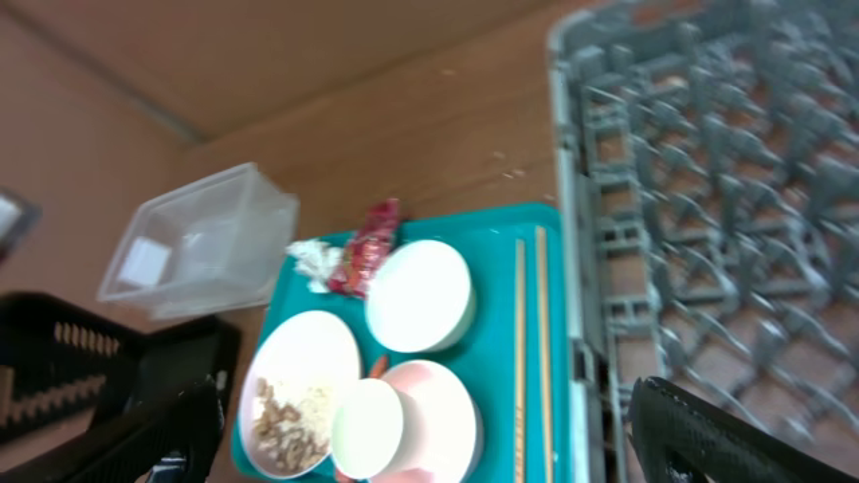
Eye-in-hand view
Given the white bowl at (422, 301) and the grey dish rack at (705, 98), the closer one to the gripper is the white bowl.
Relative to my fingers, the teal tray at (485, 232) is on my right.
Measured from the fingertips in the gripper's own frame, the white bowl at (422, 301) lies 0.01 meters to the left, 0.18 meters down and 0.33 meters forward.
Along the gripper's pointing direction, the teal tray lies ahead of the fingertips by 0.38 meters.
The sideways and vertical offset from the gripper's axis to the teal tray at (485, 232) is 0.06 meters to the right and 0.13 meters down.
